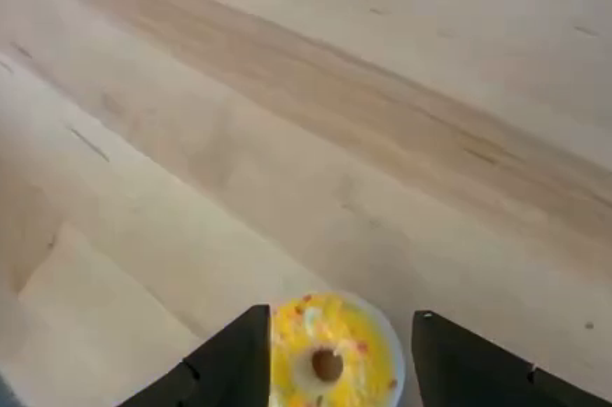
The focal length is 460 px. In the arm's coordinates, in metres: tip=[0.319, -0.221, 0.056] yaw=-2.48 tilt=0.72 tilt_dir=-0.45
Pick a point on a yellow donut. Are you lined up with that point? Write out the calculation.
Yellow donut: at (331, 369)
Going straight down, the gripper lands at: (382, 340)
Gap right in the image ≈ -0.019 m
Gap up in the image ≈ -0.009 m
Image right, in the arm's axes = (cos(yaw), sin(yaw)) = (cos(-2.48), sin(-2.48)) = (-0.789, -0.614)
Image up, in the arm's axes = (-sin(yaw), cos(yaw)) = (0.614, -0.789)
Move = gap right × image right + gap up × image up = -0.019 × (-0.789, -0.614) + (-0.009) × (0.614, -0.789) = (0.009, 0.019) m
Target = tip + move = (0.319, -0.221) + (0.009, 0.019) = (0.328, -0.202) m
Distance to move = √(0.009² + 0.019²) = 0.021 m
Lined up (within 0.02 m)? 0.021 ≥ 0.02, so no
